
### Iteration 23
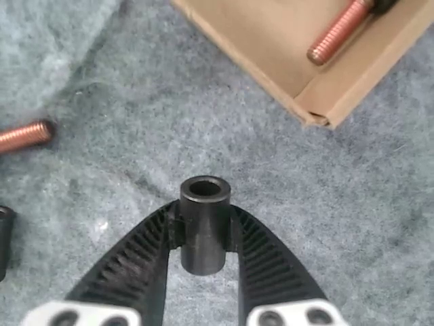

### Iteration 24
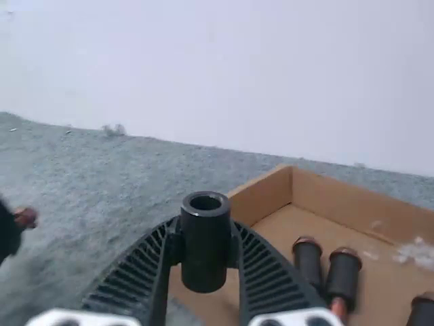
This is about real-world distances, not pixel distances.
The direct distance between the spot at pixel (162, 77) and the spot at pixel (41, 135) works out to 23.5cm.
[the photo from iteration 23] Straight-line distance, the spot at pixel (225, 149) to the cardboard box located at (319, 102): 4.9cm.
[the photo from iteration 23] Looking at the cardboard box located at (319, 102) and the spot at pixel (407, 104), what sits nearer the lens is the cardboard box located at (319, 102).
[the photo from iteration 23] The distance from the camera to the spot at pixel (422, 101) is 14.6cm.
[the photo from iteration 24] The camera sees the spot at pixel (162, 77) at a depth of 43.1cm.
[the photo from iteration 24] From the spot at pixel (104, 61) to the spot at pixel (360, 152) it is 38.2cm.
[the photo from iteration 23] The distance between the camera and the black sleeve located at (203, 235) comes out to 11.4cm.
